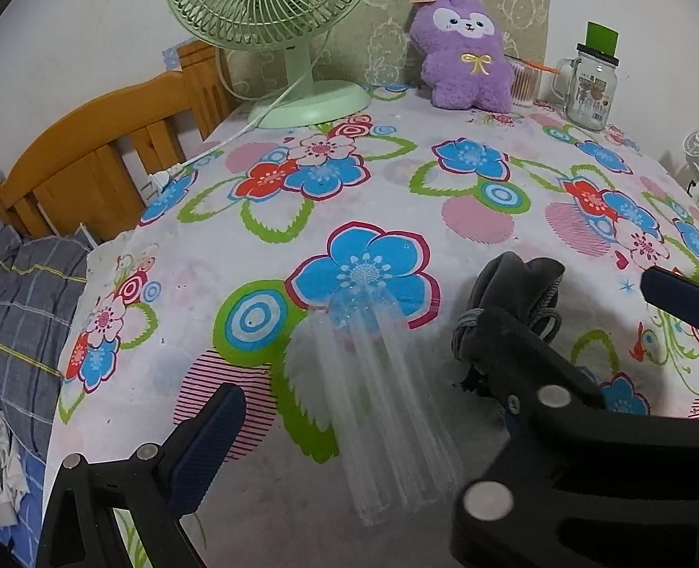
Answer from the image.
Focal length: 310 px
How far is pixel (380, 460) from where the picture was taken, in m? 0.116
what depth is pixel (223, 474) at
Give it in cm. 11.5
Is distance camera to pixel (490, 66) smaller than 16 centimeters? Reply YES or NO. NO
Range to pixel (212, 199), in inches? 10.1
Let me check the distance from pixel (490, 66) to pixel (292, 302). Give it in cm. 40.1
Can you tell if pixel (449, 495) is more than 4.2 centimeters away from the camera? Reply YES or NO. YES
